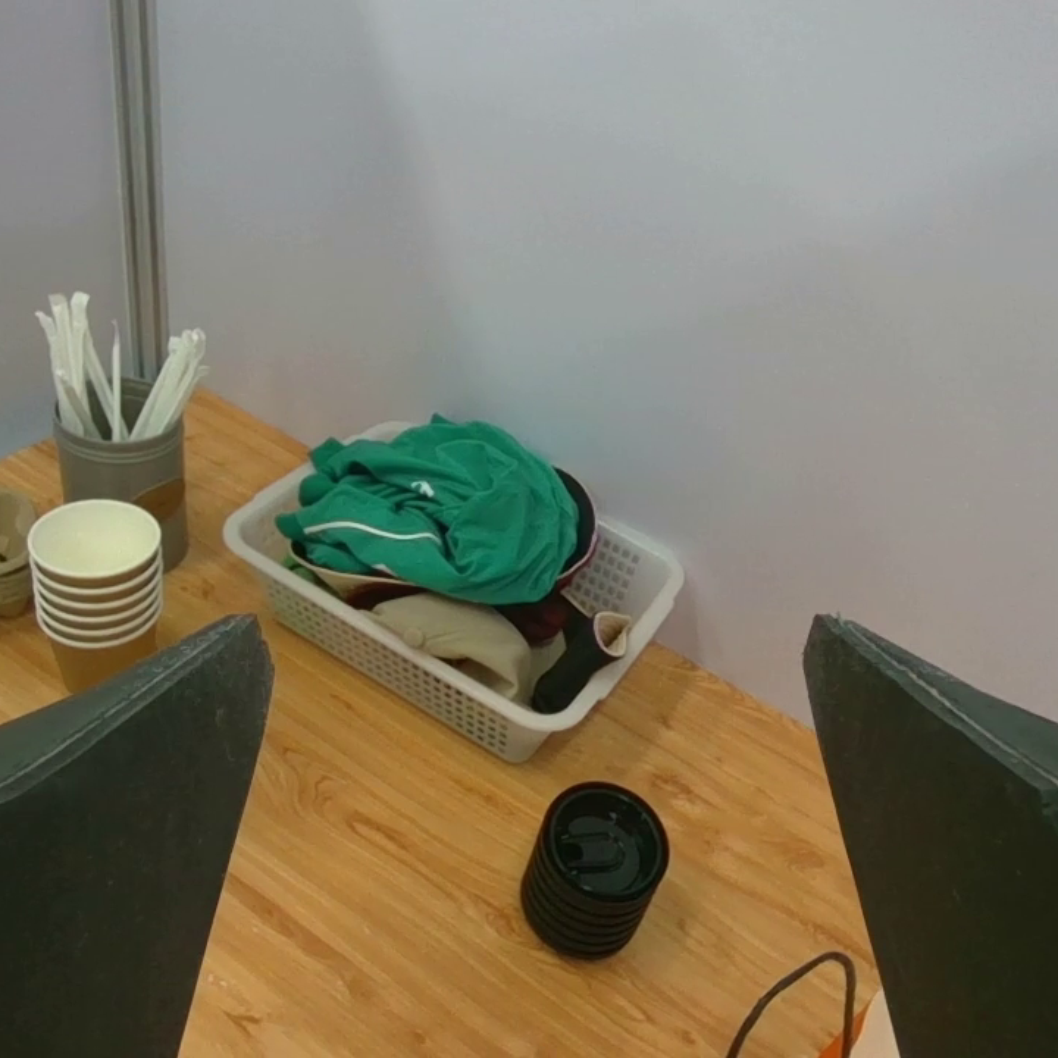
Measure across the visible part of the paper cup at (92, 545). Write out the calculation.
Physical size ≈ 9.4 cm
Edges: (28, 545), (159, 545)
Size in the image = 159 - 28 = 131 px
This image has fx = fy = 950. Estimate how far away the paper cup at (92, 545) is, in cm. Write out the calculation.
Distance from the camera = focal length · physical size / size in the image = 950 · 9.4 / 131 = 68.2 cm
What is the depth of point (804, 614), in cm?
84.6
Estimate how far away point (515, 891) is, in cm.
70.7
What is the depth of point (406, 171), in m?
0.852
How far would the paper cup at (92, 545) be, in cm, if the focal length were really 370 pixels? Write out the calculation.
Distance from the camera = focal length · physical size / size in the image = 370 · 9.4 / 131 = 26.5 cm
